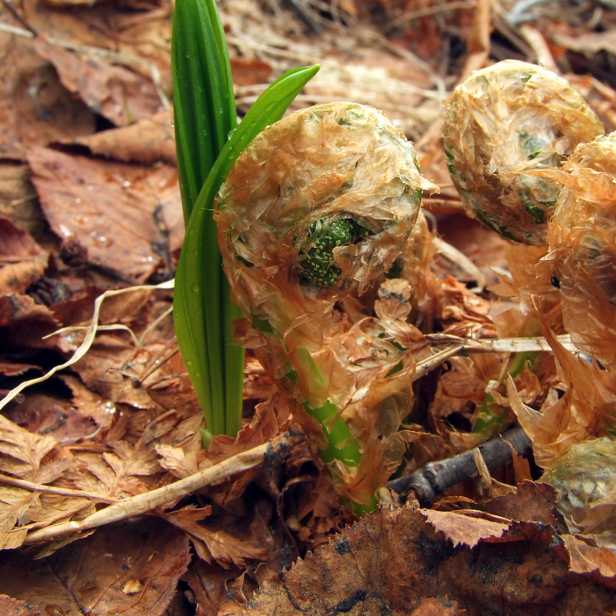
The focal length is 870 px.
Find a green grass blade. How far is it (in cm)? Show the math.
Position in the image: (209, 278)
Opposite edges: (209, 430), (279, 78)
Span in pixels = √((279 − 209)² + (430 − 78)²) = 359 px
True span ≈ 6.3 cm
Depth = focal length × true span ÷ span in pixels = 870 × 6.3 ÷ 359 = 15.3 cm
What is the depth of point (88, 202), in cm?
22.8
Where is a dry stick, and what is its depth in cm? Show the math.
Position in the image: (173, 489)
Opposite edges: (26, 542), (302, 436)
Span in pixels = √((302 − 26)² + (542 − 436)²) = 296 px
True span ≈ 5.3 cm
Depth = focal length × true span ÷ span in pixels = 870 × 5.3 ÷ 296 = 15.6 cm
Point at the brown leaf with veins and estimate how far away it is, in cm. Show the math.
Position in the image: (105, 209)
Opposite edges: (28, 156), (167, 264)
Span in pixels = √((167 − 28)² + (264 − 156)²) = 176 px
True span ≈ 4.6 cm
Depth = focal length × true span ÷ span in pixels = 870 × 4.6 ÷ 176 = 22.7 cm
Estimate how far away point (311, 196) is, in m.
0.127
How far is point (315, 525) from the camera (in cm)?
16.2
